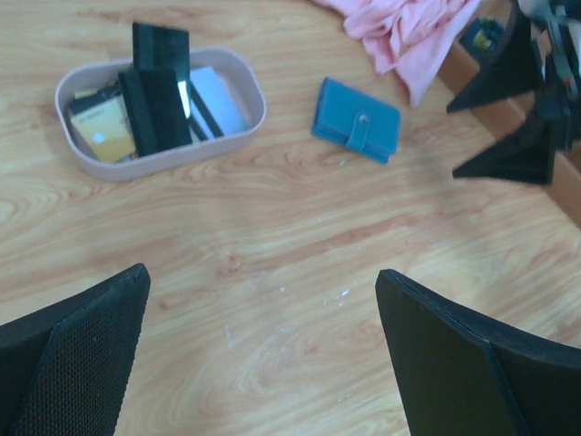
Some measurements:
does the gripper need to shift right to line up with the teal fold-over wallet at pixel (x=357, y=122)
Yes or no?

Yes.

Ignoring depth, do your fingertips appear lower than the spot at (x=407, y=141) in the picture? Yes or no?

Yes.

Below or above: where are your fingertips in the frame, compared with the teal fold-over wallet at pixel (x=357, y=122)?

Below.

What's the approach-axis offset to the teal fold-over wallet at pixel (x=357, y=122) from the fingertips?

Approx. 303 millimeters.

